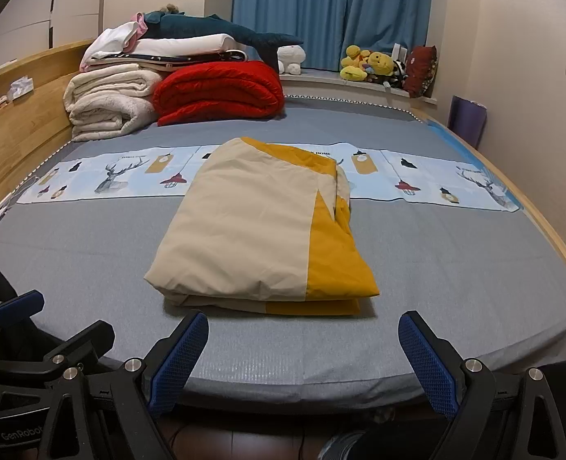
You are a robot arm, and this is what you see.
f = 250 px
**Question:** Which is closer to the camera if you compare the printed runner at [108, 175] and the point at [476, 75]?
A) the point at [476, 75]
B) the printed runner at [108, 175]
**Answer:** B)

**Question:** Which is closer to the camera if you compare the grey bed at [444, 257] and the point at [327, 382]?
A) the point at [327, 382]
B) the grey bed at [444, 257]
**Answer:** A)

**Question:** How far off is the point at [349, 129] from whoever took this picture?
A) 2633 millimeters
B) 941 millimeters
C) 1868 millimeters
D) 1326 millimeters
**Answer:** B)

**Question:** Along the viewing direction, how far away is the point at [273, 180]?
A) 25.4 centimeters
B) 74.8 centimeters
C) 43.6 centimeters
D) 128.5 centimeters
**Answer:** C)

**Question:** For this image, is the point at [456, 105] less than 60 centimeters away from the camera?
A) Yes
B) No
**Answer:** B)

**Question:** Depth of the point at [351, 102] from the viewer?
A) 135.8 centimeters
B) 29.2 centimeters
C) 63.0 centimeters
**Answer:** A)

